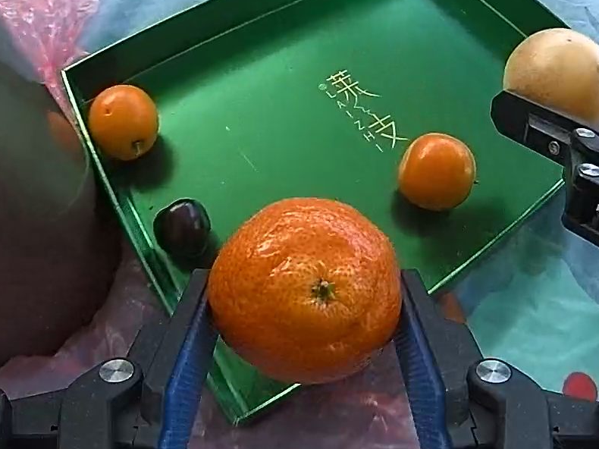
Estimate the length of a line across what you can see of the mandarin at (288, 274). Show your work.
Physical size ~ 4.1 cm
Opposite edges: (239, 227), (374, 355)
Size in the image = sqrt((374 - 239)**2 + (355 - 227)**2) = 186 px
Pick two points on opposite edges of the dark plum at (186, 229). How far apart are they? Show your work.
Physical size ~ 2.6 cm
Opposite edges: (159, 244), (208, 219)
Size in the image = sqrt((208 - 159)**2 + (244 - 219)**2) = 55 px
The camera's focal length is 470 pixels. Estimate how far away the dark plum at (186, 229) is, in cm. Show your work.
Distance from the camera = focal length * physical size / size in the image = 470 * 2.6 / 55 = 22.2 cm
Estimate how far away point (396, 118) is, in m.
0.267
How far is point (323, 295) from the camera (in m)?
0.089
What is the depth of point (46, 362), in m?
0.177
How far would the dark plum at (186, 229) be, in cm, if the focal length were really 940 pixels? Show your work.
Distance from the camera = focal length * physical size / size in the image = 940 * 2.6 / 55 = 44.4 cm
